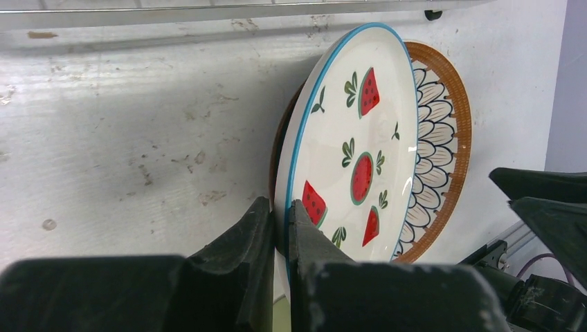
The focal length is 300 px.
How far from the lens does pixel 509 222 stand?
0.544 metres

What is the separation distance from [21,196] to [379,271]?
21.7 centimetres

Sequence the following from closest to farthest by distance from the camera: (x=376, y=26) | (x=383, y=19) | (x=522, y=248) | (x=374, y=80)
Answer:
(x=376, y=26) < (x=374, y=80) < (x=383, y=19) < (x=522, y=248)

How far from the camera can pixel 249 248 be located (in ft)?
0.274

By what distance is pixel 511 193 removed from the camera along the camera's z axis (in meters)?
0.290

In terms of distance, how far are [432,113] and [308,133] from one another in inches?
7.74

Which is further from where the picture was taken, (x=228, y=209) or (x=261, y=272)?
(x=228, y=209)

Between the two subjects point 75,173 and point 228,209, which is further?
point 228,209

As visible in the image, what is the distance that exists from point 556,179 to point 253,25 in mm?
303

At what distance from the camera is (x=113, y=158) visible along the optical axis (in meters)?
0.193

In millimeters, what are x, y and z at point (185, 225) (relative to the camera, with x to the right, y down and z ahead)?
(-81, 42, 226)

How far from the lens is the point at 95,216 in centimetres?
19.4

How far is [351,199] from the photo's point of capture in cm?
20.8

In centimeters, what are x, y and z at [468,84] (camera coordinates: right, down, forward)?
(23.2, -11.1, 38.9)

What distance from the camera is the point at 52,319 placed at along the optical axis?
0.030 meters

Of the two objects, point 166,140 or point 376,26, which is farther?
point 166,140

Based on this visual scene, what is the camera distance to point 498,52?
0.413 m

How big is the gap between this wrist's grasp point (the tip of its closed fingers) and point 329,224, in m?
0.053

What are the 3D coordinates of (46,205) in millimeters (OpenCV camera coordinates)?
(-148, 22, 178)

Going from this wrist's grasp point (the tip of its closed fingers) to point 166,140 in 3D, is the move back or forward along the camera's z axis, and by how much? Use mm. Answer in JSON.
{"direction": "forward", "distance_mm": 58}

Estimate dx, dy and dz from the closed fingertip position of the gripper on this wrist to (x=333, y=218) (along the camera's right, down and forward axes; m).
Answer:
(0.032, 0.015, 0.044)

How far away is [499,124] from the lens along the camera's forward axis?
45.2 cm

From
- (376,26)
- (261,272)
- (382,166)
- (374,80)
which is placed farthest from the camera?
(382,166)

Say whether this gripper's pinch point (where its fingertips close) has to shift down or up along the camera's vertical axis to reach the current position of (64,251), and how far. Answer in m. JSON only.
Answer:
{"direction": "down", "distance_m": 0.035}

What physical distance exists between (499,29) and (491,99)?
0.093 meters

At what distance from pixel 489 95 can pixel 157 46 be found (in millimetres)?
434

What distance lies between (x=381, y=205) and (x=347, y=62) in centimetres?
12.4
